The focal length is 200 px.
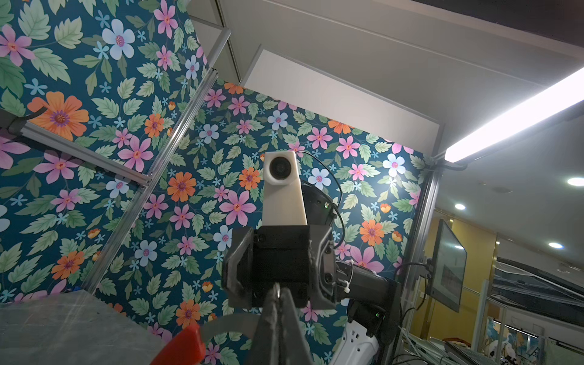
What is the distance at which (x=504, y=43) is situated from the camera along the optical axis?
4.287 feet

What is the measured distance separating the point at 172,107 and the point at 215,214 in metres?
0.43

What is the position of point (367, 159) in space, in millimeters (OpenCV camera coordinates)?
(345, -93, 810)

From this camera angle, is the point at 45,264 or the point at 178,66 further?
the point at 178,66

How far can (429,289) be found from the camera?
1.816ft

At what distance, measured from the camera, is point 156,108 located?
0.74 metres

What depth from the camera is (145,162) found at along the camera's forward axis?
78.9cm

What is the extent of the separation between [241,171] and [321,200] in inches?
23.10

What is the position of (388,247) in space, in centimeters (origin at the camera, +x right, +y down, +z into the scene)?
(39.0, 21.1, 73.2)

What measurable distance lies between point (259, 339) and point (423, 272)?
0.81m

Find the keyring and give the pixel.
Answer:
(227, 325)

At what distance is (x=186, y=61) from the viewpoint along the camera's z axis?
0.79m

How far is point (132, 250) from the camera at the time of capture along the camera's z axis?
772mm

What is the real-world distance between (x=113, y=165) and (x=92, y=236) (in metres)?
0.25

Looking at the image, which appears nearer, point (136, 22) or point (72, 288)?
point (136, 22)

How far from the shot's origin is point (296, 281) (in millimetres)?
191

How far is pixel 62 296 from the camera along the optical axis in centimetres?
61.4
